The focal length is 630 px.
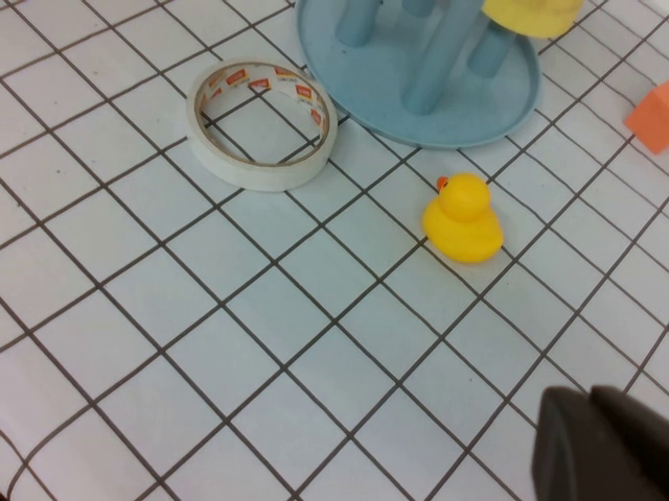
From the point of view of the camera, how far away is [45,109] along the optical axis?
1.203 ft

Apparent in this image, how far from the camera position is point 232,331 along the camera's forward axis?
1.074 ft

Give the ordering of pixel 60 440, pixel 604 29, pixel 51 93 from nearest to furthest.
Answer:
pixel 60 440 → pixel 51 93 → pixel 604 29

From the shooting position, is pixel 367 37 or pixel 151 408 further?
pixel 367 37

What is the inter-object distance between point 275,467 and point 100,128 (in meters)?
0.21

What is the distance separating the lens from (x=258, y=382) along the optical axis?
31.8 centimetres

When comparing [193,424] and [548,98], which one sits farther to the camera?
[548,98]

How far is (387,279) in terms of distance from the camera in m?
0.36

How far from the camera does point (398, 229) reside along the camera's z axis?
382mm

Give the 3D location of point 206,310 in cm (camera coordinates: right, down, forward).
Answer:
(-6.3, 2.8, 33.0)

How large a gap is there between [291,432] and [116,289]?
11.5 centimetres

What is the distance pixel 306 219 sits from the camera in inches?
14.58

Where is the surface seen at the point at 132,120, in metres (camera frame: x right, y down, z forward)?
(-0.115, -0.082, 0.376)

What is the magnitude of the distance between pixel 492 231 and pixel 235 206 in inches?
5.94

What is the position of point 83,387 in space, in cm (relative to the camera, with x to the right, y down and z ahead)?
(-11.4, 6.1, 29.8)

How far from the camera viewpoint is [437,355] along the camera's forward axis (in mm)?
348

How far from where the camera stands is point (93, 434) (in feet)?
0.95

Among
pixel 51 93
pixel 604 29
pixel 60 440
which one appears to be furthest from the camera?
pixel 604 29

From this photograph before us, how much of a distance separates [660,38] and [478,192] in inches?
11.90

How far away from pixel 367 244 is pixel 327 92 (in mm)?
114

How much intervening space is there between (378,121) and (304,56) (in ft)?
0.22

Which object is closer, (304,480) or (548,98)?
(304,480)

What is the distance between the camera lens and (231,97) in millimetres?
401
